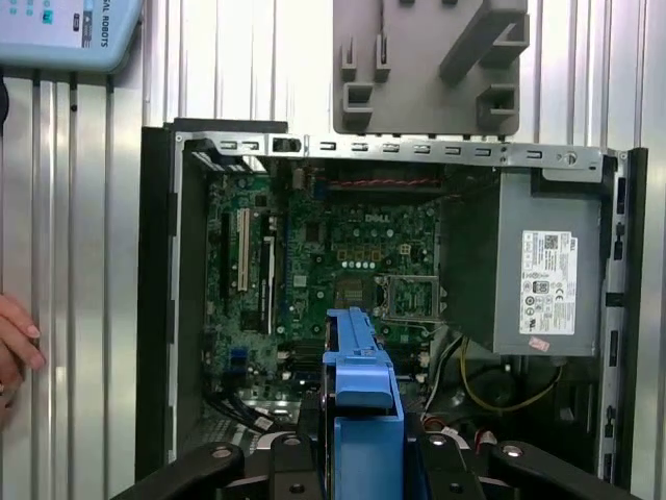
- Which is the far one, the grey power supply at (475, 271) or the surface at (29, 373)?
A: the surface at (29, 373)
B: the grey power supply at (475, 271)
- A
- what is distance of the surface at (510, 176) to the camera
A: 0.572 m
B: 0.164 m
C: 0.306 m
- C
- Depth comparison between the surface at (245, 102) and the surface at (346, 474): which is farther?
A: the surface at (346, 474)
B: the surface at (245, 102)
- B
- How far does the surface at (215, 107) lie from the point of view of this shot?
A: 0.761 m
B: 1.262 m
C: 0.458 m
D: 2.095 m
- C
